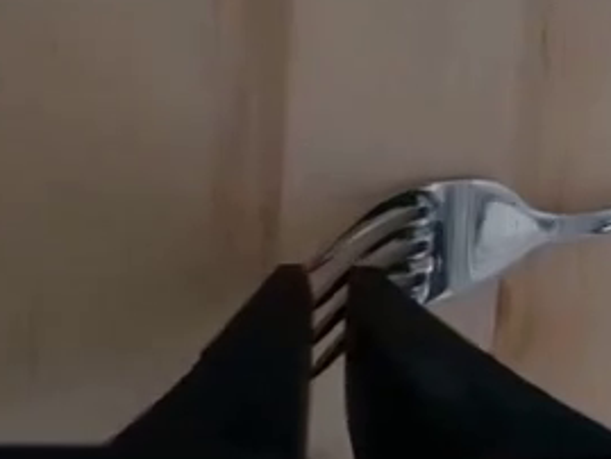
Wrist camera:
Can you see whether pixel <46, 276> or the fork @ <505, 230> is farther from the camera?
The fork @ <505, 230>.

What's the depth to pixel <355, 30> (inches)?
Approx. 4.4 inches.

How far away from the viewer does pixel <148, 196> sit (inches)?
Approx. 4.0 inches.

